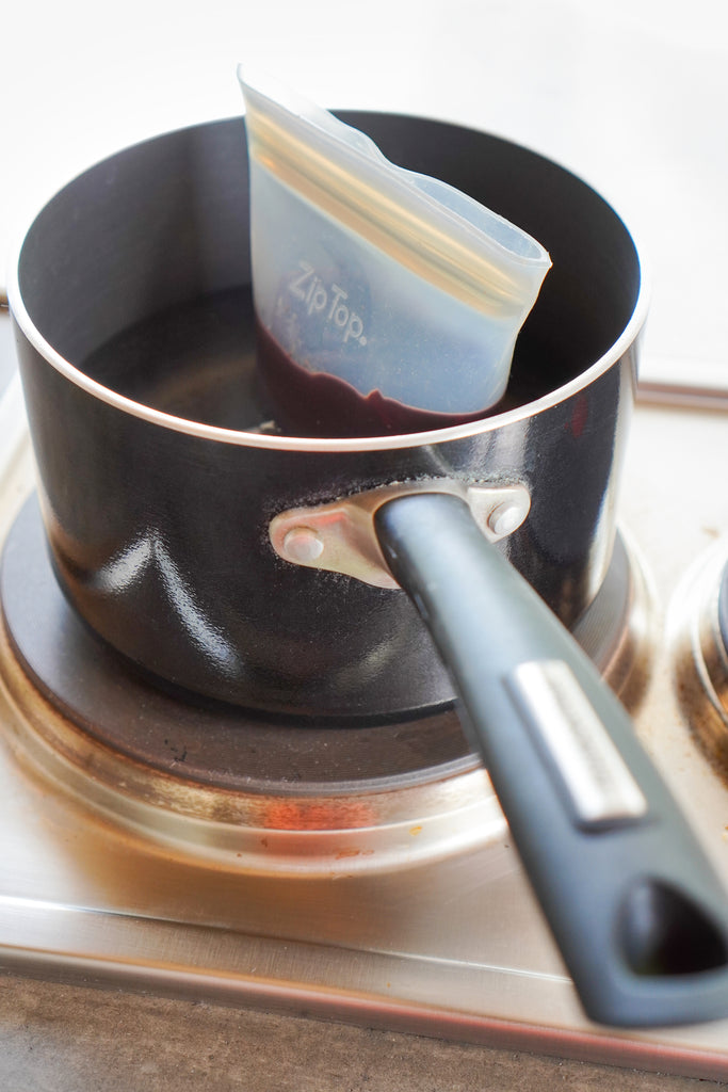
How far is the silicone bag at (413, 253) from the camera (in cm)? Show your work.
Edges: (311, 104), (311, 434)
Real span: about 11.3 cm
Apparent span = 434 - 104 = 330 px
Focal length: about 1000 px
Distance from the camera = focal length * real span / apparent span = 1000 * 11.3 / 330 = 34.2 cm
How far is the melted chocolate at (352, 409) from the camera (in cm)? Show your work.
Edges: (256, 333), (492, 413)
Real span: about 9.2 cm
Apparent span = sqrt((492 - 256)^2 + (413 - 333)^2) = 249 px
Distance from the camera = focal length * real span / apparent span = 1000 * 9.2 / 249 = 36.9 cm
